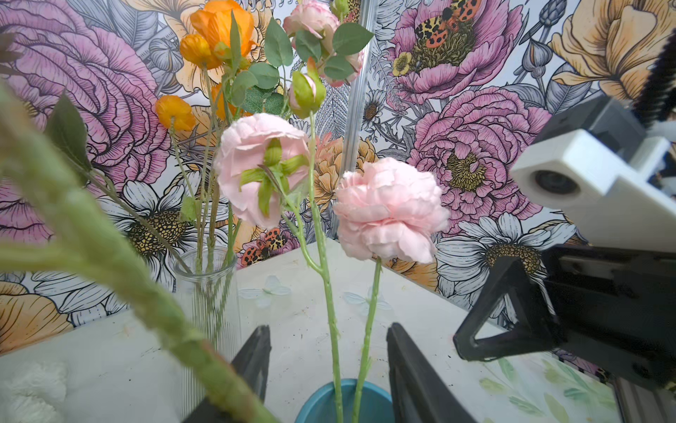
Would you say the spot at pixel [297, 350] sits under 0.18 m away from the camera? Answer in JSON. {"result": false}
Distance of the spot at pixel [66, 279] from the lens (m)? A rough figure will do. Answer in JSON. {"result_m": 0.40}
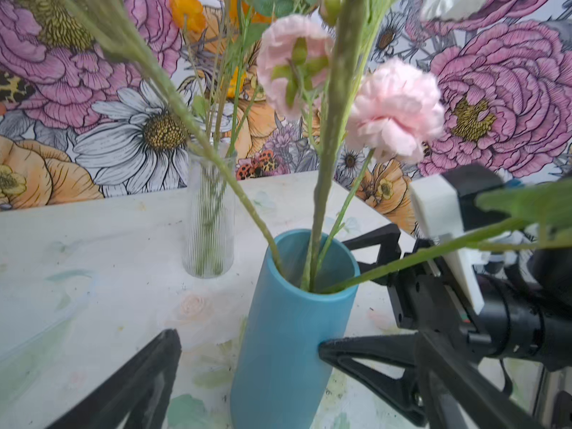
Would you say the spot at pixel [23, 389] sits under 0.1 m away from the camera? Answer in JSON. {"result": false}
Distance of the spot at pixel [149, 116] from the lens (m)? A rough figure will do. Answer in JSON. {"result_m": 0.53}
